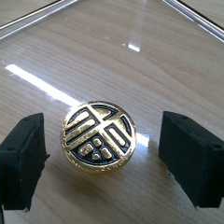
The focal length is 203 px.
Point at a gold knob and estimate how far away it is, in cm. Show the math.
Pixel: (100, 137)
Opposite edges: (60, 136), (135, 136)
Size in the image = 135 − 60 = 75 px
Real size ≈ 3.7 cm
Distance = focal length × real size / size in the image = 203 × 3.7 / 75 = 10.0 cm
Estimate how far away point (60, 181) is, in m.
0.11
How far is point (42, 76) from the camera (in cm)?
14.3
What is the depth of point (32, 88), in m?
0.14
